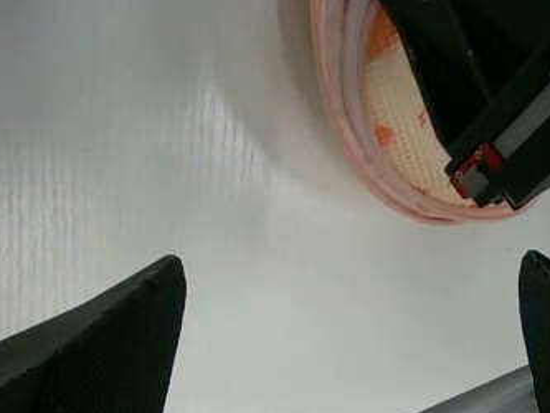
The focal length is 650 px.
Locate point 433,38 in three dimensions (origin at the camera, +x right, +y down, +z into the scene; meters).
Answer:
(0.050, -0.052, 0.197)

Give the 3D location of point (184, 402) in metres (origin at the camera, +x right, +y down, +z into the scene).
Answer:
(-0.035, 0.078, 0.266)

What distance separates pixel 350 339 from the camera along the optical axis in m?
0.323

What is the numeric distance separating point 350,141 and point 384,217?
0.275 feet

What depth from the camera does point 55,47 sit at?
205mm

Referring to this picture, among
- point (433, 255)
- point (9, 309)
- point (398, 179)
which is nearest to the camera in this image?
point (9, 309)

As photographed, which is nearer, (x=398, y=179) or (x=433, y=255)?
(x=398, y=179)

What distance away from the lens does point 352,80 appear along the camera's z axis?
0.742 feet

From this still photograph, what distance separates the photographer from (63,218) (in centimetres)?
21.9

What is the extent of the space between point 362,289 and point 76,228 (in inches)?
5.90

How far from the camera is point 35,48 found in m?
0.202

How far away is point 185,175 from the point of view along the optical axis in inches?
9.60

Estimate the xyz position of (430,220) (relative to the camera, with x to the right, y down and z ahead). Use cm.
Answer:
(7.0, 0.6, 28.5)

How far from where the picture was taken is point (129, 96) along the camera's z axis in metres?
0.223

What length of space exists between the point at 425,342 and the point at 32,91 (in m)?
0.252

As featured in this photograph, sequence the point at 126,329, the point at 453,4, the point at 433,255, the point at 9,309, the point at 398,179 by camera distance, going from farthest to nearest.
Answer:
the point at 433,255, the point at 398,179, the point at 9,309, the point at 453,4, the point at 126,329

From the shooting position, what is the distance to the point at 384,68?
0.759ft

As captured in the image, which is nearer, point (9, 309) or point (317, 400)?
point (9, 309)

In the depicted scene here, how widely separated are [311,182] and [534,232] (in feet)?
0.690

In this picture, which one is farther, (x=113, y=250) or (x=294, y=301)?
(x=294, y=301)

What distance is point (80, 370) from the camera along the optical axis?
96 millimetres

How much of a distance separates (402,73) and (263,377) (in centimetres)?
14.6

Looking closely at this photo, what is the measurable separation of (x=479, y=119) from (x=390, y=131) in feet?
0.252
